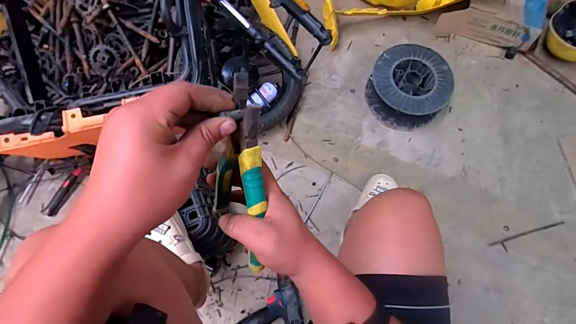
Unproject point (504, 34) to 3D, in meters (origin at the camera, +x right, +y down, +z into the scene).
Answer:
(0.834, -0.487, 1.207)

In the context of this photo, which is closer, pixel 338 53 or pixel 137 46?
pixel 137 46

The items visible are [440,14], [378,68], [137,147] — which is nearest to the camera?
[137,147]

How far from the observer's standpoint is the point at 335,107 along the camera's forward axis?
118.7 centimetres

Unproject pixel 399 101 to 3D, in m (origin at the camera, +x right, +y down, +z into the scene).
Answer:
(0.371, -0.198, 1.045)

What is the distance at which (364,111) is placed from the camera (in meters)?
1.167

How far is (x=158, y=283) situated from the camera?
352 millimetres

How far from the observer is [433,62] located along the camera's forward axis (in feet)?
3.601

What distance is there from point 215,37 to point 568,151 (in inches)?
54.49

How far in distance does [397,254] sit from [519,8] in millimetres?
1288

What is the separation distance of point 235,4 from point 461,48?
3.028 ft

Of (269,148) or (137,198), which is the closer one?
(137,198)

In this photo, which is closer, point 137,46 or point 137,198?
point 137,198

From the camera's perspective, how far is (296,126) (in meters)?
1.145

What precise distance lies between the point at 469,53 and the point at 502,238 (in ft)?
2.402

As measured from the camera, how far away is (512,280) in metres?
1.045

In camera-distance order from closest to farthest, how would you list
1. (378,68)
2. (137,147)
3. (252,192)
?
(137,147)
(252,192)
(378,68)

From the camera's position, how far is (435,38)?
1.298 m

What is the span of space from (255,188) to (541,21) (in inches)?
58.62

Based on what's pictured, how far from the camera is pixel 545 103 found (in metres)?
1.169

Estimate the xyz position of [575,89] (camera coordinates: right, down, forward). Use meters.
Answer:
(1.109, -0.277, 1.184)

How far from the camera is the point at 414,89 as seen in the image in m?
1.094

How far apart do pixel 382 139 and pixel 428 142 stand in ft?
0.550
